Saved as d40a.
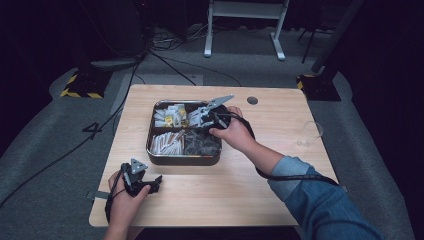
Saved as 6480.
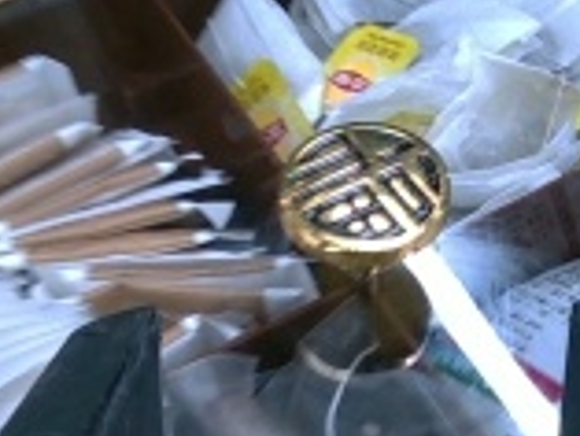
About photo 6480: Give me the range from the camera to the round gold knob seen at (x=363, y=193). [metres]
about 0.158 m
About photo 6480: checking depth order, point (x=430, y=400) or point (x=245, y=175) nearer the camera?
point (x=430, y=400)
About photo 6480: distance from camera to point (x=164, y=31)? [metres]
about 0.249 m
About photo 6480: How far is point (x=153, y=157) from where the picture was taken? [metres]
about 0.228 m
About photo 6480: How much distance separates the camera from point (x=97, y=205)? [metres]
about 0.216 m
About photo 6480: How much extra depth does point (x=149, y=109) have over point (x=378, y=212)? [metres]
about 0.110 m
